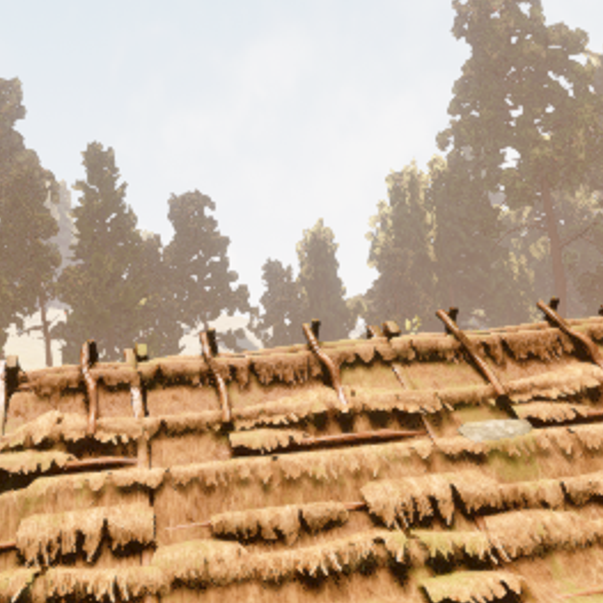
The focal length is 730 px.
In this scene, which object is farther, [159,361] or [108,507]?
[159,361]

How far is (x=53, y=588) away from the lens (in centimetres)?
775

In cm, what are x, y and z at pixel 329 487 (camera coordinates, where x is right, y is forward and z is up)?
(29, 952, -241)

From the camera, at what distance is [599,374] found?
1168cm

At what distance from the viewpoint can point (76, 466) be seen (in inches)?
375

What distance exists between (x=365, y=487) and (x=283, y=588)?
1.87m

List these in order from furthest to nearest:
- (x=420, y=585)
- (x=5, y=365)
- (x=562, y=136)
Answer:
(x=562, y=136), (x=5, y=365), (x=420, y=585)

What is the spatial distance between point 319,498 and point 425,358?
3504mm

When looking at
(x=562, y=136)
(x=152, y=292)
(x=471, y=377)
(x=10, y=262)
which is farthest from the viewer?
(x=562, y=136)

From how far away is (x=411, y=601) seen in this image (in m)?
8.22

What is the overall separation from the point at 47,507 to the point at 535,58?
277 feet

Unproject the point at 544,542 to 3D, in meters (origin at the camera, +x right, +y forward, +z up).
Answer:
(2.72, 8.97, -2.82)

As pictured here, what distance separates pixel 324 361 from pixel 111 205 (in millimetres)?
63262

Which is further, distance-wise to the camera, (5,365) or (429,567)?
(5,365)

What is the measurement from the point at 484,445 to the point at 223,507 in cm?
361

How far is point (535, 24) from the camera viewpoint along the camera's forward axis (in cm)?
8367

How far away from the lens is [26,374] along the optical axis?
11.1 meters

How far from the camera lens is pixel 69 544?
8.34 m

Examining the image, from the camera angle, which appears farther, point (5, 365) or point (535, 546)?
point (5, 365)

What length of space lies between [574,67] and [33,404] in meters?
79.8

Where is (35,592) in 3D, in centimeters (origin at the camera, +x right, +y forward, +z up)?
(-301, 776, -330)

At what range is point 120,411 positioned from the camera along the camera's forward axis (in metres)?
10.6

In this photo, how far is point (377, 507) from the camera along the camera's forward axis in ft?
30.1
